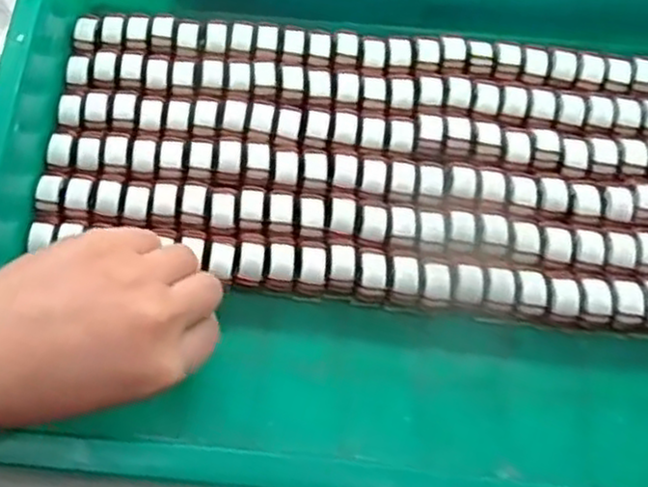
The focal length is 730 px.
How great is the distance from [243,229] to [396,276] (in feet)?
0.256

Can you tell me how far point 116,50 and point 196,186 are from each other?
0.098 m

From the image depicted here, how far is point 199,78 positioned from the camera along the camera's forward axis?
1.304 feet

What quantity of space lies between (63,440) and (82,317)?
52 mm

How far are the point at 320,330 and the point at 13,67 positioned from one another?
0.657 ft

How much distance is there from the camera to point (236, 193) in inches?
14.84

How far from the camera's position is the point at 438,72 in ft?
1.377

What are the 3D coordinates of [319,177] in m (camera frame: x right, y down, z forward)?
(-0.004, -0.035, 0.385)

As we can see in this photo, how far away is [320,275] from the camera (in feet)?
1.212

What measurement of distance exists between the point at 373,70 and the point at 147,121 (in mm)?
131

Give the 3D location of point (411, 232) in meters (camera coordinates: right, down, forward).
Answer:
(0.041, -0.007, 0.383)

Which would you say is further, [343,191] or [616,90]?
[616,90]

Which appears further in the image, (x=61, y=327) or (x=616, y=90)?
(x=616, y=90)

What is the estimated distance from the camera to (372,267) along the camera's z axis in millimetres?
374

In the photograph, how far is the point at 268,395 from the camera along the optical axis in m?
0.368

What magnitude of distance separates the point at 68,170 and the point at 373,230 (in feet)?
0.526

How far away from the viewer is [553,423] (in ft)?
1.280

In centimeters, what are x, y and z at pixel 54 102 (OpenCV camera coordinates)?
(-14.6, -7.5, 37.3)

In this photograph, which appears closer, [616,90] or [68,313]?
[68,313]

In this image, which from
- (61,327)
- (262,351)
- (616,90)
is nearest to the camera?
(61,327)

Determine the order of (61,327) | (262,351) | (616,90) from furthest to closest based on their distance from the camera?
(616,90) → (262,351) → (61,327)

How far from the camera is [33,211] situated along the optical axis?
0.353 meters

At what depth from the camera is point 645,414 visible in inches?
15.67
